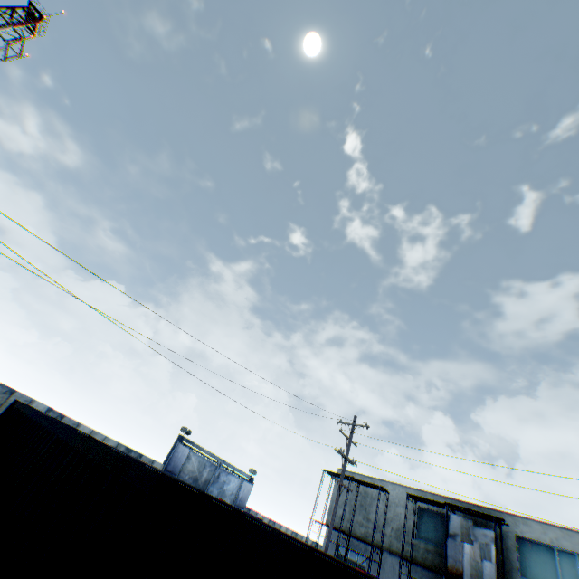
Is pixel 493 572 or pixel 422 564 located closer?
pixel 493 572

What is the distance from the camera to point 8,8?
31.1 metres

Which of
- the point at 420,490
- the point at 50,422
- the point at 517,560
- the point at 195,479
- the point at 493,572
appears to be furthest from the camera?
the point at 195,479

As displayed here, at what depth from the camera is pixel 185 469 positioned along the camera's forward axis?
91.8 feet

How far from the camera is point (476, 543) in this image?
2014 centimetres

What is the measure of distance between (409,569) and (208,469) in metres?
19.3

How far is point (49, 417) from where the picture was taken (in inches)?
230

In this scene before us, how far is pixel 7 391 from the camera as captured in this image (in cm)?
1995

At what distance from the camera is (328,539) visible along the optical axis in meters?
14.9

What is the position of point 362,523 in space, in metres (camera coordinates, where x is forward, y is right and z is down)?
(27.08, 6.81, 21.87)

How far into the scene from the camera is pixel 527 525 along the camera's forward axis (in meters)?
21.1

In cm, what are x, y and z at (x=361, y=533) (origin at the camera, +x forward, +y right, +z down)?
(2659, 661, 2240)

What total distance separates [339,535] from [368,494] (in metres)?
4.53

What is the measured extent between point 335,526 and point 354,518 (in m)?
2.90

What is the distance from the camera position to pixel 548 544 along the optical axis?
20.1 meters

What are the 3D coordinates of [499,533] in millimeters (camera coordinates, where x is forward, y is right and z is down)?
(20938, 15212, 17633)

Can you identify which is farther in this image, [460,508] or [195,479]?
[195,479]

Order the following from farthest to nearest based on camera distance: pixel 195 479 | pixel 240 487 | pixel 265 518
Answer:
pixel 265 518 → pixel 240 487 → pixel 195 479

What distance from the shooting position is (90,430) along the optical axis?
2305cm

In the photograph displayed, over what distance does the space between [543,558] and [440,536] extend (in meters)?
6.55

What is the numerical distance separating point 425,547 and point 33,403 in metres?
32.1

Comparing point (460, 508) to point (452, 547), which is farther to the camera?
point (460, 508)

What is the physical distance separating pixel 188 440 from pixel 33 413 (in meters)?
25.8
